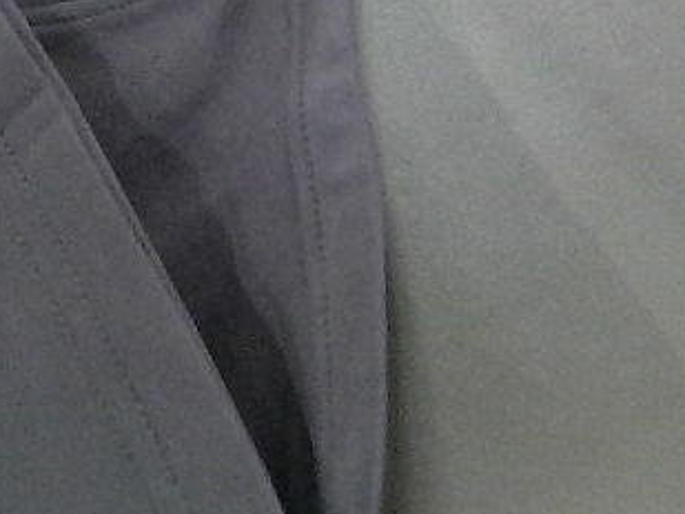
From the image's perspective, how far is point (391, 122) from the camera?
20.3cm

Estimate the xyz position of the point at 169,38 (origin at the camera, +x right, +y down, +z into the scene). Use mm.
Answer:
(-35, -45, 205)

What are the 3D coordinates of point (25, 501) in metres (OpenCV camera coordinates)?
(-0.063, 0.049, 0.204)

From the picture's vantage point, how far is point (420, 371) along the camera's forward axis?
0.662 feet

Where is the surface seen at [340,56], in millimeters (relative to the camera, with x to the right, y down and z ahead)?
(0, -40, 201)

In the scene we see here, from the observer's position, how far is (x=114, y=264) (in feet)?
0.656

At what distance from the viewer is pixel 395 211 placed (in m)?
0.203

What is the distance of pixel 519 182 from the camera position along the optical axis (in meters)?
0.201

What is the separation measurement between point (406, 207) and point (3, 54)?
0.295 ft

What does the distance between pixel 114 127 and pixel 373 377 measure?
7.3 centimetres

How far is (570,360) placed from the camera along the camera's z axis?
200 mm

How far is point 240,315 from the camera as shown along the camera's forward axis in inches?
7.91

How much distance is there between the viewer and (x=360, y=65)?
7.99 inches

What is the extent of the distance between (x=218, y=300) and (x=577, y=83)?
3.20 inches

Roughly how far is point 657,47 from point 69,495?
0.143 metres

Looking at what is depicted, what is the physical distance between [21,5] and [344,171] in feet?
0.255

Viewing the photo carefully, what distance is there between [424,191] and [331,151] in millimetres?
20

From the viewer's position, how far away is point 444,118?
202 millimetres
